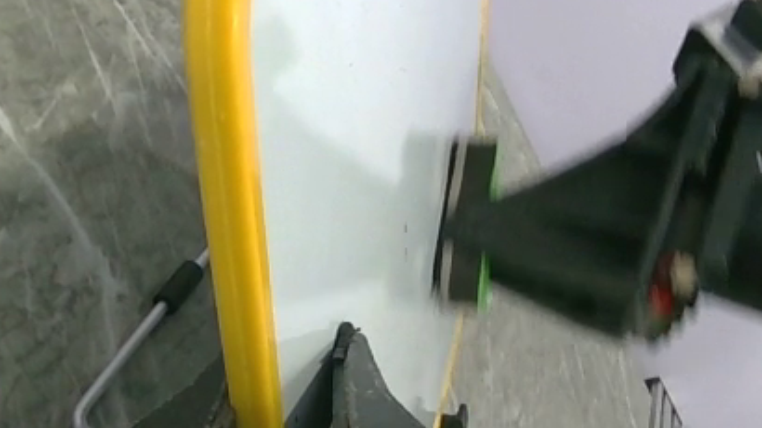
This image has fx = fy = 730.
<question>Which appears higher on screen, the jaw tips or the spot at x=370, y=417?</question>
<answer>the jaw tips</answer>
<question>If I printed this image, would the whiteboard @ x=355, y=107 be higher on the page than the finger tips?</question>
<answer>yes</answer>
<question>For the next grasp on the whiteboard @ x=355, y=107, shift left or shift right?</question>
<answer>right</answer>
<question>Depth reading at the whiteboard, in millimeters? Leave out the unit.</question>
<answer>144</answer>
